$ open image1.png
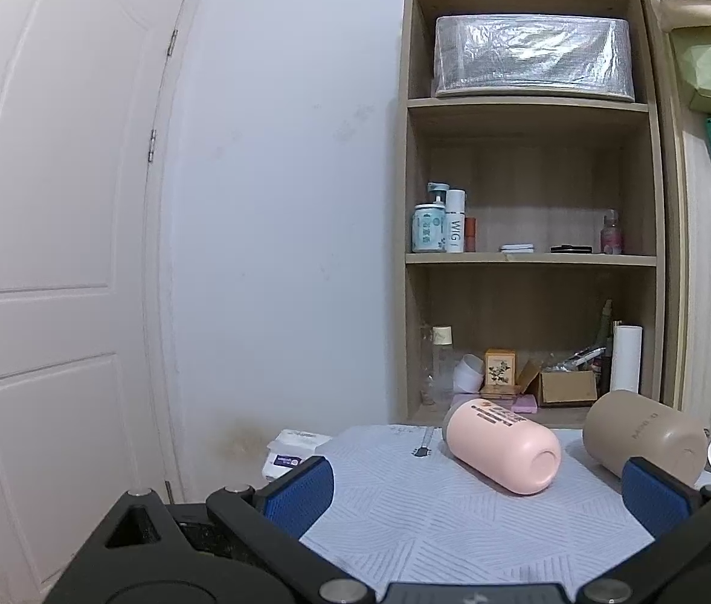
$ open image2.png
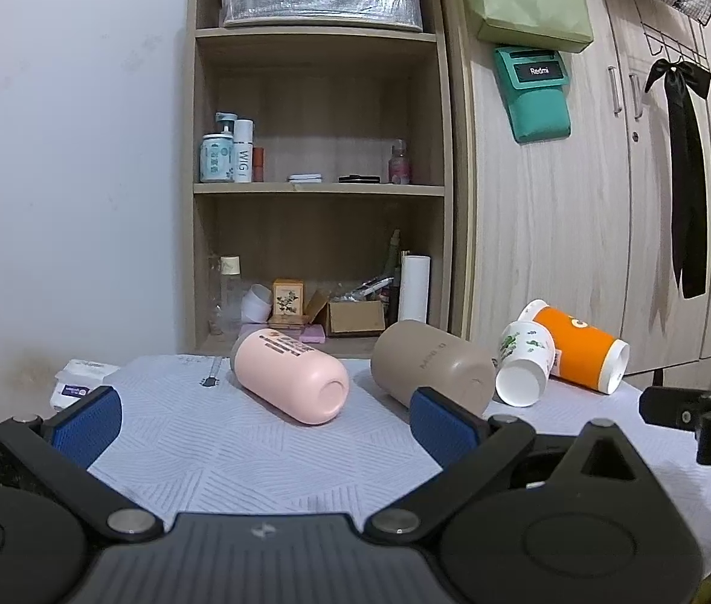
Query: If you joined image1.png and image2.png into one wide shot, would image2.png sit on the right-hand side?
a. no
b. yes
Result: b. yes
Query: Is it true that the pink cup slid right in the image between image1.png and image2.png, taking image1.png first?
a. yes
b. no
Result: b. no
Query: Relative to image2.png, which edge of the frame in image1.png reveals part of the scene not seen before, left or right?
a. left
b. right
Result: a. left
